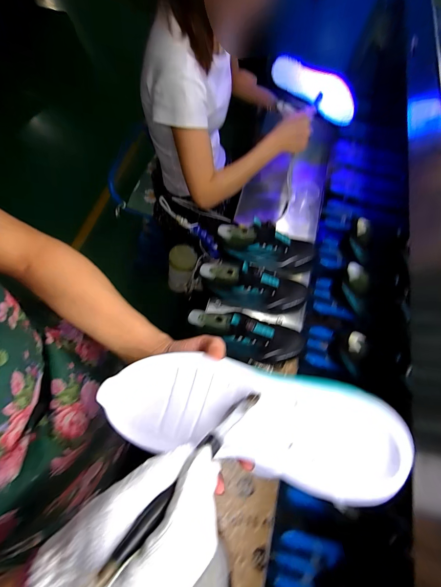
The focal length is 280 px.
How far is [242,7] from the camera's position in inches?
29.68

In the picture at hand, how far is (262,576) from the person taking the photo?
481 mm

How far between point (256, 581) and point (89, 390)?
0.458m

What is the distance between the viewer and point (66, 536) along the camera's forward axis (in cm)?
19.5

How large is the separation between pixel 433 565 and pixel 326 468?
46.8 cm

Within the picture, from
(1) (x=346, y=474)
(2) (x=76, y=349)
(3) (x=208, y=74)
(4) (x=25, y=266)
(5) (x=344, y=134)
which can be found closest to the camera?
(1) (x=346, y=474)

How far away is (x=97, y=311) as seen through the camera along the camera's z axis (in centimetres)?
34.5

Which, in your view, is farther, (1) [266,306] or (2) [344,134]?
(2) [344,134]

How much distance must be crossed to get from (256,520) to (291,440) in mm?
390

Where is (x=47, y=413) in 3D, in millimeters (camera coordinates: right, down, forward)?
(-196, 136, 313)

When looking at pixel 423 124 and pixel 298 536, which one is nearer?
pixel 298 536

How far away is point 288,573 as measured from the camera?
512 millimetres

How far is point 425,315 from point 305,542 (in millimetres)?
510

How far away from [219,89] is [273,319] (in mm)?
548

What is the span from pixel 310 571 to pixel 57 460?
526 mm

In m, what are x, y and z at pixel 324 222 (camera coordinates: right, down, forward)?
(0.297, -0.202, 0.788)

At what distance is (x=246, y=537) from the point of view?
0.499m

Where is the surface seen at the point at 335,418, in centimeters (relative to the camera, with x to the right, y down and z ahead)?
(10.0, 10.9, 24.0)

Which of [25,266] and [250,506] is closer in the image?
[25,266]

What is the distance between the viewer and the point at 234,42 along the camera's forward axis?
2.794 feet

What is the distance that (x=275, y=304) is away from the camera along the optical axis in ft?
2.103

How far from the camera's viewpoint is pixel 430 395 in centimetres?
49.3

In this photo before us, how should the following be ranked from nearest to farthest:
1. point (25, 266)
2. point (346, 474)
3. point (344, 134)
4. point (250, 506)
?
point (346, 474) → point (25, 266) → point (250, 506) → point (344, 134)
